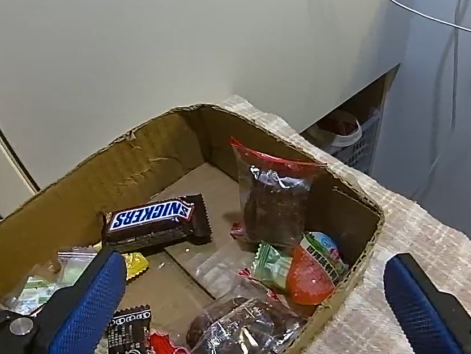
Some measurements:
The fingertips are 8.9 cm off the table.
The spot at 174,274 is 0.0 cm above the table.
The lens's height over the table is 20.6 cm.
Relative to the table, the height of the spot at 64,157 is 3.1 cm.
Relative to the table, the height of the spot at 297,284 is 2.3 cm.
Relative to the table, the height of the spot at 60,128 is 5.7 cm.
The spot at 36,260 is 2.5 cm above the table.
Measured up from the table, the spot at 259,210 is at 4.4 cm.
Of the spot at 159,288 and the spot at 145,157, the spot at 159,288 is lower.
